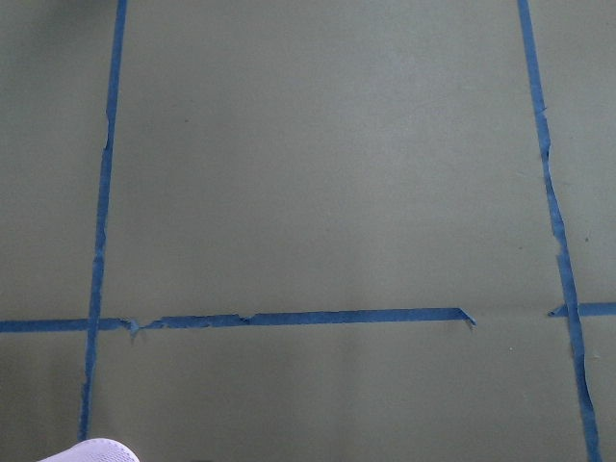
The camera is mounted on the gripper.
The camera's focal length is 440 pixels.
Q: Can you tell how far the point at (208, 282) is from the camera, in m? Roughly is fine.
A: ~0.38 m
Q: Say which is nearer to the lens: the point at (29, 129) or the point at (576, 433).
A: the point at (576, 433)
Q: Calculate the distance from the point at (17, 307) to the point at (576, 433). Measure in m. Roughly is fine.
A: ~0.47 m
